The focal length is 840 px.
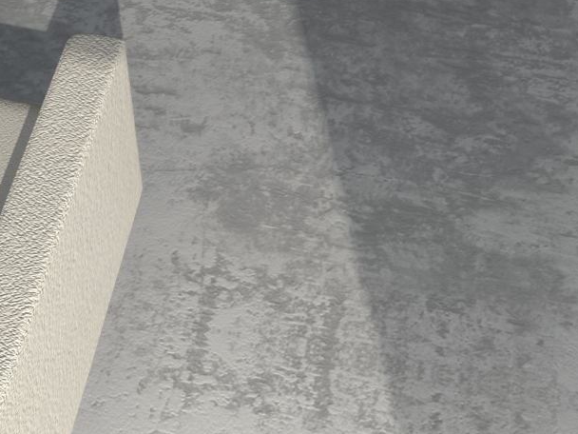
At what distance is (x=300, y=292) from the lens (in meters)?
1.75

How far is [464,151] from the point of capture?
6.43 ft

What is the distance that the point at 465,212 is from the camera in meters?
1.88

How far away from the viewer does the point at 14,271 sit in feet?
3.53

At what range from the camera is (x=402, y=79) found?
2055 mm

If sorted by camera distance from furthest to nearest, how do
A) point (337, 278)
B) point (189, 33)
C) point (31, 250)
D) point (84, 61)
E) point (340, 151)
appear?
point (189, 33) → point (340, 151) → point (337, 278) → point (84, 61) → point (31, 250)

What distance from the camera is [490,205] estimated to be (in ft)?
6.22

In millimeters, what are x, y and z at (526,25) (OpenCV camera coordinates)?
(587, -477, 2173)

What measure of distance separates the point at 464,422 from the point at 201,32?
3.61 ft

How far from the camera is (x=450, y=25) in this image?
84.8 inches

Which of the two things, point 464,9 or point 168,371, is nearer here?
point 168,371

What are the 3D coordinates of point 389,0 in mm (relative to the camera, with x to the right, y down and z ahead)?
(252, -549, 2182)

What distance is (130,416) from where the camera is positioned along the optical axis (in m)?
1.59

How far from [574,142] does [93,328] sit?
120 cm

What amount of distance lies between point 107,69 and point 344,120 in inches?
32.6

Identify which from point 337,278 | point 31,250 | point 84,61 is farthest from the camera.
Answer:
point 337,278

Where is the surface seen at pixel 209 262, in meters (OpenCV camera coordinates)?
(-0.17, 0.10, 1.77)

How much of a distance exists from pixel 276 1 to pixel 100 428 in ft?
3.80

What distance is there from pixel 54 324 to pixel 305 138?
0.92 meters

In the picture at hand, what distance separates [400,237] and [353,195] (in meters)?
0.14

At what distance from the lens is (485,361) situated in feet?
5.61

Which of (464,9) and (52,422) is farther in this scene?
(464,9)

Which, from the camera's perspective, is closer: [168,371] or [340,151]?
[168,371]
